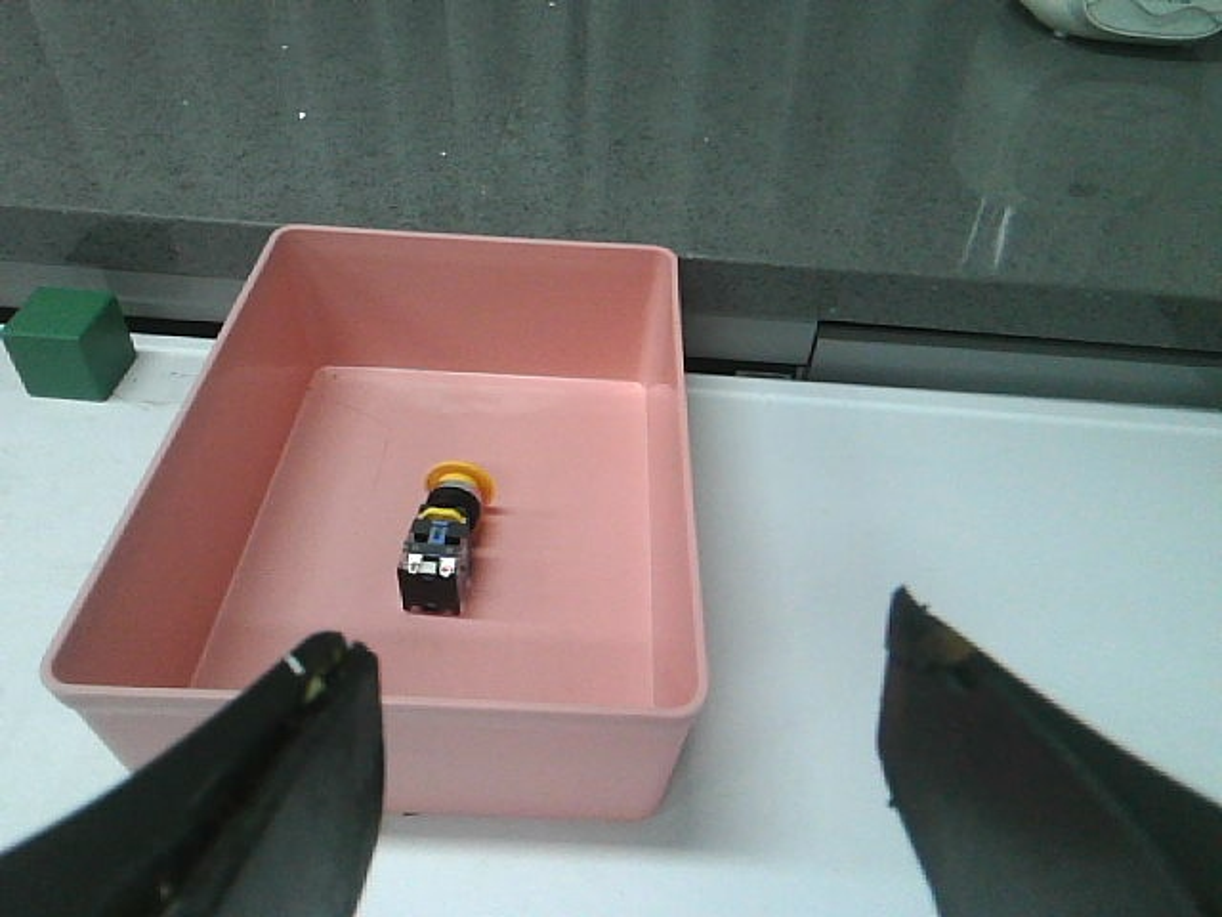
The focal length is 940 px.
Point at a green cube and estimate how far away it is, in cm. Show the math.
Position in the image: (69, 348)
Opposite edges: (64, 396), (72, 289)
Apparent size = sqrt((72 - 64)^2 + (396 - 289)^2) = 107 px
True size ≈ 6.6 cm
Distance = focal length * true size / apparent size = 940 * 6.6 / 107 = 58.0 cm
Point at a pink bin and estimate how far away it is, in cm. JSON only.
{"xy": [379, 354], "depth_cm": 61.4}
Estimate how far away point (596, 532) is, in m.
0.53
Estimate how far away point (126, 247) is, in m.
0.59
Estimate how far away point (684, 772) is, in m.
0.43
